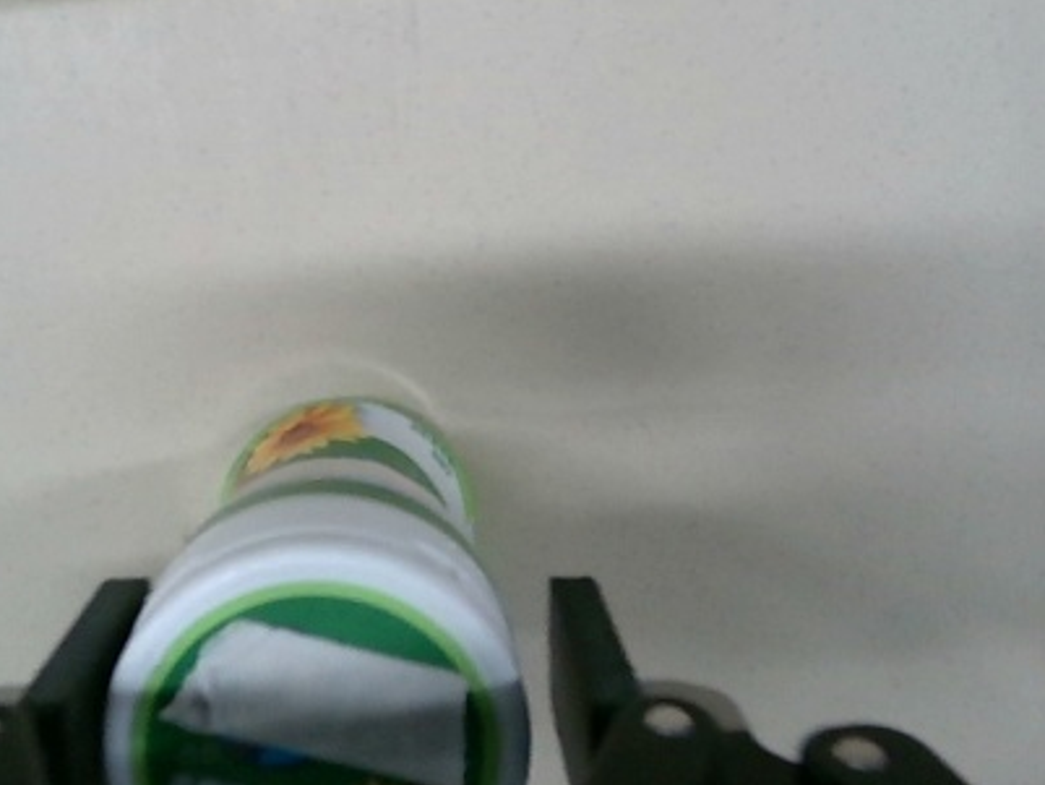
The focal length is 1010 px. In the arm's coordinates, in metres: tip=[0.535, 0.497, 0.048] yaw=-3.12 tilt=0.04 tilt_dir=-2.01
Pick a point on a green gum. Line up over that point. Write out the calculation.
Green gum: at (319, 708)
Going straight down, the gripper lands at: (352, 610)
Gap right in the picture ≈ -0.003 m
Gap up in the picture ≈ 0.001 m
Picture right, in the arm's axes = (cos(yaw), sin(yaw)) = (cos(-3.12), sin(-3.12)) = (-1.000, -0.022)
Picture up, in the arm's axes = (-sin(yaw), cos(yaw)) = (0.022, -1.000)
Move = gap right * picture right + gap up * picture up = -0.003 * (-1.000, -0.022) + 0.001 * (0.022, -1.000) = (0.003, -0.001) m
Target = tip + move = (0.535, 0.497) + (0.003, -0.001) = (0.538, 0.496) m
Length of the move = sqrt(0.003^2 + (-0.001)^2) = 0.003 m
Already lined up (within 0.02 m)? 0.003 < 0.02, so yes
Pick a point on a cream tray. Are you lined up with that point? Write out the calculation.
Cream tray: at (741, 160)
Going straight down, the gripper lands at: (352, 610)
Gap right in the picture ≈ 0.077 m
Gap up in the picture ≈ 0.067 m
Picture right, in the arm's axes = (cos(yaw), sin(yaw)) = (cos(-3.12), sin(-3.12)) = (-1.000, -0.022)
Picture up, in the arm's axes = (-sin(yaw), cos(yaw)) = (0.022, -1.000)
Move = gap right * picture right + gap up * picture up = 0.077 * (-1.000, -0.022) + 0.067 * (0.022, -1.000) = (-0.076, -0.069) m
Target = tip + move = (0.535, 0.497) + (-0.076, -0.069) = (0.459, 0.428) m
Length of the move = sqrt((-0.076)^2 + (-0.069)^2) = 0.103 m
Lined up (within 0.02 m)? 0.103 >= 0.02, so no
